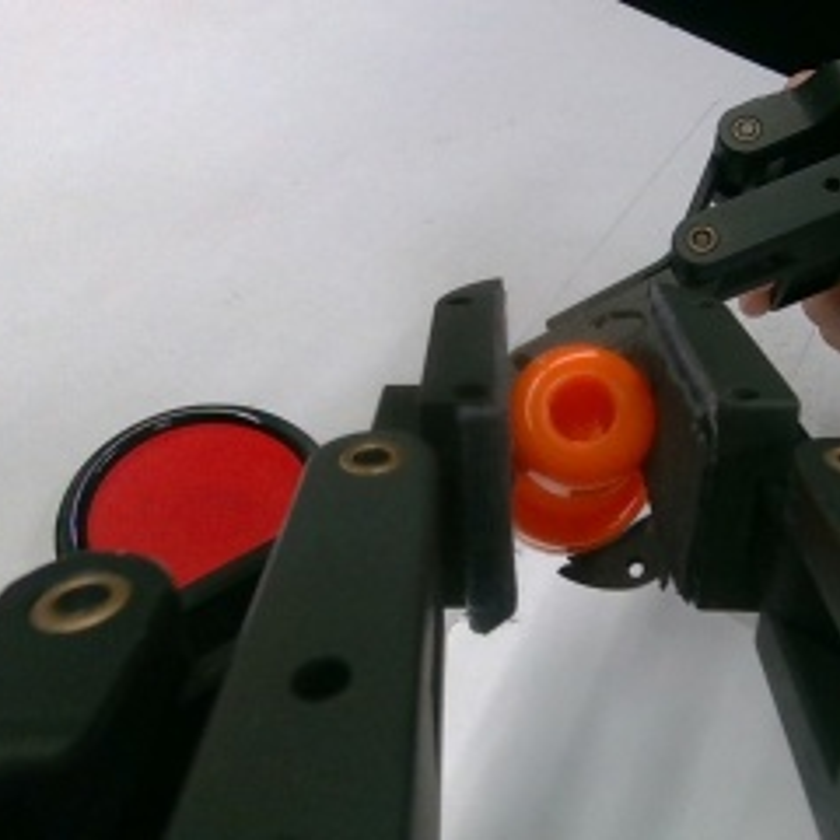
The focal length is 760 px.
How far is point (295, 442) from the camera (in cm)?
20.7
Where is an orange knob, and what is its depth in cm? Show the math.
Pixel: (579, 393)
Opposite edges: (582, 344), (582, 551)
Apparent size = 551 - 344 = 207 px
Actual size ≈ 2.8 cm
Depth = focal length × actual size / apparent size = 760 × 2.8 / 207 = 10.3 cm
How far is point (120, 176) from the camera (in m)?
0.277
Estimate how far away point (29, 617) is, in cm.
5.6
